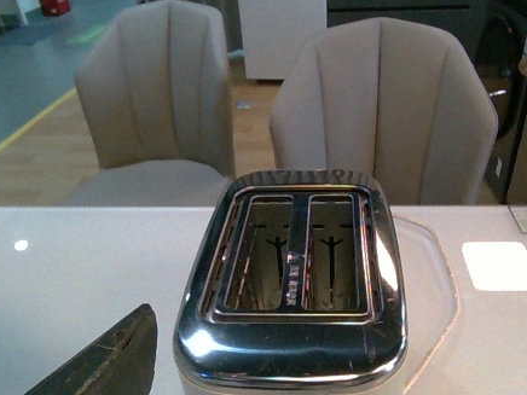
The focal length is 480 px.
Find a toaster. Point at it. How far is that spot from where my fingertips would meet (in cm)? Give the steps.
Where the fingertips would meet: at (352, 325), depth ~ 10.0 cm
Toaster: at (291, 341), depth ~ 29.0 cm
Ahead = object depth - fingertip depth = 29.0 - 10.0 = 19.0 cm
Right of the fingertips ~ -2.1 cm
Down from the fingertips ~ 5.2 cm
Straight-line distance = sqrt(ahead**2 + right**2 + down**2) = sqrt(19.0**2 + (-2.1)**2 + 5.2**2) = 19.8 cm
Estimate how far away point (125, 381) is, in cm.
8.4
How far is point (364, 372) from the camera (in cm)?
27.3
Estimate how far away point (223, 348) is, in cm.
28.8
